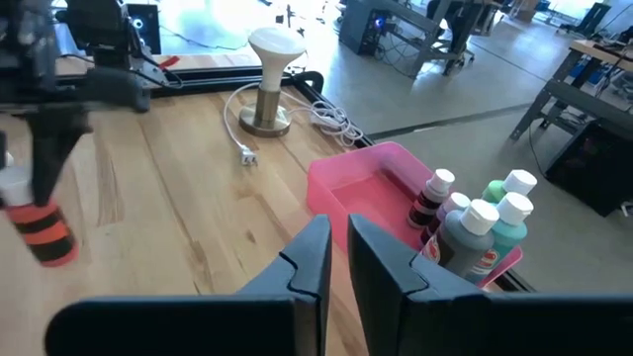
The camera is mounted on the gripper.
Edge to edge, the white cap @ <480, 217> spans 2.7 centimetres.
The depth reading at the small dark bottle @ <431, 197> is 45.3 centimetres.
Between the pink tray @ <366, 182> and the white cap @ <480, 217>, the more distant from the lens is the pink tray.
